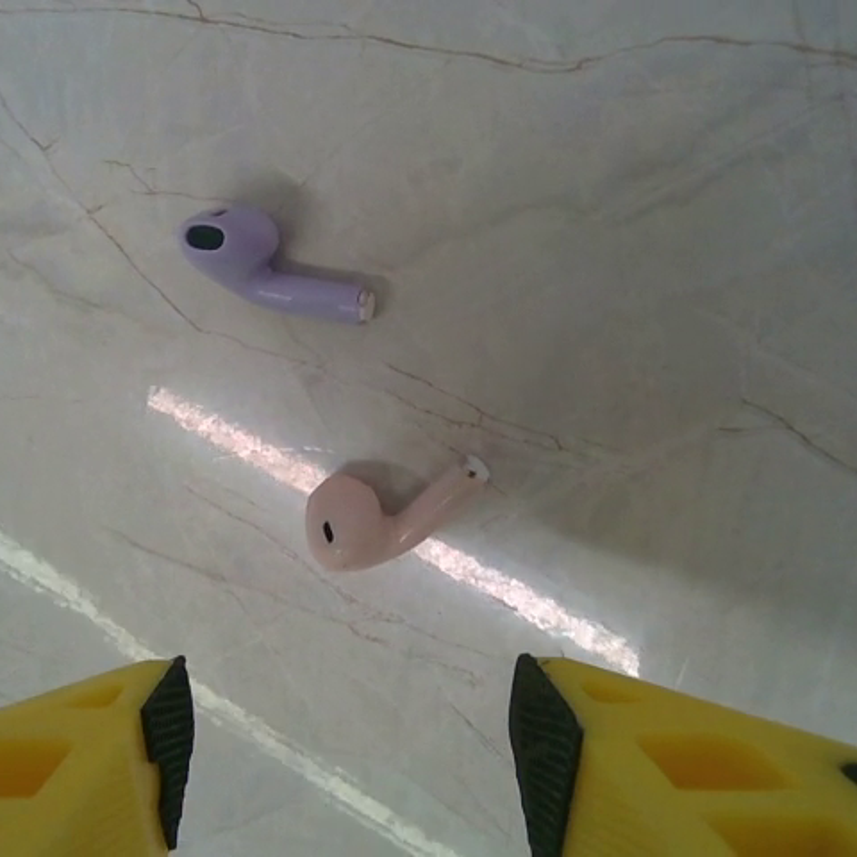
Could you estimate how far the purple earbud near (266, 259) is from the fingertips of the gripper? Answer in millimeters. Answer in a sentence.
Distance from the claw tips to the purple earbud near (266, 259) is estimated at 68 millimeters.
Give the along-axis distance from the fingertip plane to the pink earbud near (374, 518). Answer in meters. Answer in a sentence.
The along-axis distance from the fingertips to the pink earbud near (374, 518) works out to 0.032 meters.
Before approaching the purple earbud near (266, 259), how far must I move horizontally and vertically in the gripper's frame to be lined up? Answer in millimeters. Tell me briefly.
Shift 13 millimeters to the left and 47 millimeters up.
